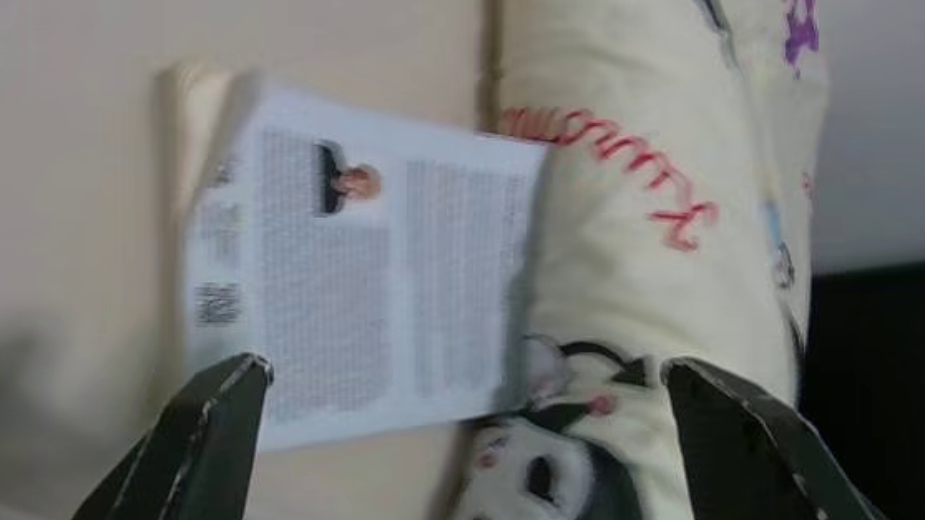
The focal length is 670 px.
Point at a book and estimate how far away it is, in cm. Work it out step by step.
Pixel: (351, 241)
Opposite edges: (327, 440), (356, 109)
Size in the image = √((356 - 327)² + (440 - 109)²) = 332 px
Physical size ≈ 14.0 cm
Distance = focal length · physical size / size in the image = 670 · 14.0 / 332 = 28.3 cm
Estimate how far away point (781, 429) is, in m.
0.084
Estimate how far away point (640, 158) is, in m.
0.334
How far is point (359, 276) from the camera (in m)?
0.279
